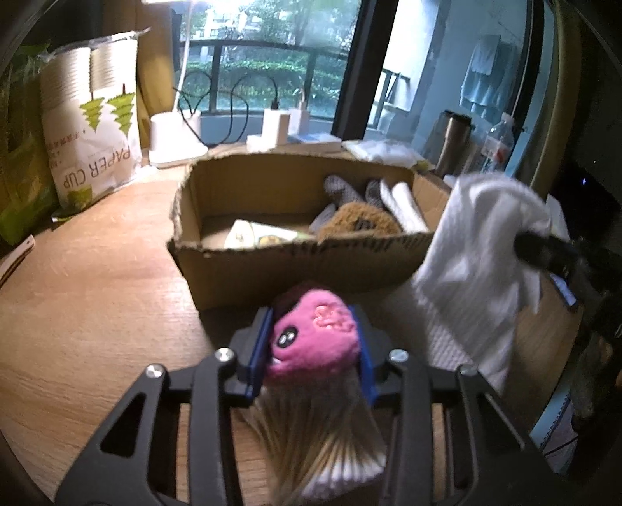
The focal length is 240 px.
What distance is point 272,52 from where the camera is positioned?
1.332 ft

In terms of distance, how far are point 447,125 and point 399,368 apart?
0.558 m

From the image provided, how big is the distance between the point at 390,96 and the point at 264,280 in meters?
2.362

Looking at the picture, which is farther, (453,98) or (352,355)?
(453,98)

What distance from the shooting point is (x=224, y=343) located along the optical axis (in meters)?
0.142

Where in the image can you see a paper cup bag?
(93,127)

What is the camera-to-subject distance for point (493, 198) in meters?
0.096

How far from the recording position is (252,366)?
74mm

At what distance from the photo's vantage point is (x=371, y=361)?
76 mm

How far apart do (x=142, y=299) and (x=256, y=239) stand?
0.104 m

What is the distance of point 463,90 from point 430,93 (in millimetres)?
380

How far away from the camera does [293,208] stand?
25.5 cm

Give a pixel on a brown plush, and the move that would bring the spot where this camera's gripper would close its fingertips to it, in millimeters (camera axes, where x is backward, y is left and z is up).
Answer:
[361,220], offset (-63, -44, 60)

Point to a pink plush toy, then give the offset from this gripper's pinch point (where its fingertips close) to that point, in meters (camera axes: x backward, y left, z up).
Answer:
(316, 337), offset (0.038, -0.003, 0.000)

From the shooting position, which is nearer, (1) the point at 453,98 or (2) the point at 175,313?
(2) the point at 175,313

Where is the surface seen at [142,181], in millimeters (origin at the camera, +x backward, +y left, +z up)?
(-269, 237, 99)

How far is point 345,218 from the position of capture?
19.9cm

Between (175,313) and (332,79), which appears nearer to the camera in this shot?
(175,313)

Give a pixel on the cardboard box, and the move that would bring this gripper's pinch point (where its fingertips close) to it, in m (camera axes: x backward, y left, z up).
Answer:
(295, 248), offset (0.005, 0.007, 0.036)

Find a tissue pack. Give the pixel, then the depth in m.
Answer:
[256,236], 0.177 m

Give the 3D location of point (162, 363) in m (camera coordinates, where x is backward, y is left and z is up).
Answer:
(-0.119, 0.093, -0.072)

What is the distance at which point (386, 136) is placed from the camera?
1.933 m
